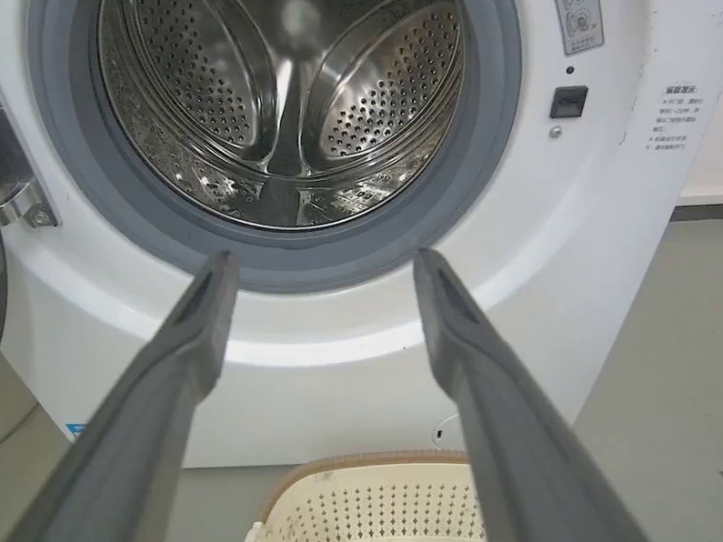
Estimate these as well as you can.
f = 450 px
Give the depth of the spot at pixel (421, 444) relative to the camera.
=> The spot at pixel (421, 444) appears at a camera distance of 0.565 m.
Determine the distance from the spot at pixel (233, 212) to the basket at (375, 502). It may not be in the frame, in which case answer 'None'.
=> The spot at pixel (233, 212) and the basket at (375, 502) sit about 0.353 m from each other.
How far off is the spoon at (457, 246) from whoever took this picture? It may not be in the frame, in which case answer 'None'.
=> None
